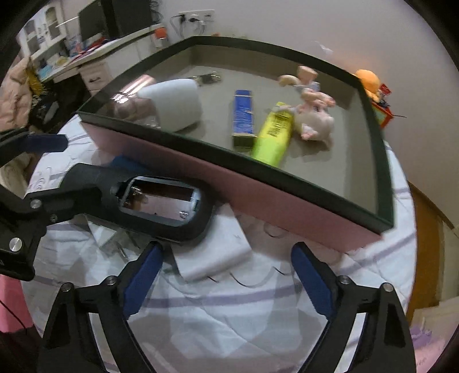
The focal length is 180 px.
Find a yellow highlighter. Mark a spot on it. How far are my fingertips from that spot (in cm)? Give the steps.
Where the fingertips would meet: at (227, 245), depth ≈ 12.9 cm
Yellow highlighter: at (271, 143), depth ≈ 13.9 cm
Ahead = object depth − fingertip depth = 13.9 − 12.9 = 1.0 cm
Right of the fingertips ≈ 3.7 cm
Down from the fingertips ≈ -8.1 cm
Total distance = √(ahead² + right² + down²) = √(1.0² + 3.7² + (-8.1)²) = 9.0 cm
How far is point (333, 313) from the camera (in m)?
0.05
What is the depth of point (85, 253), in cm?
11.4
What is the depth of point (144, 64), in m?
0.17
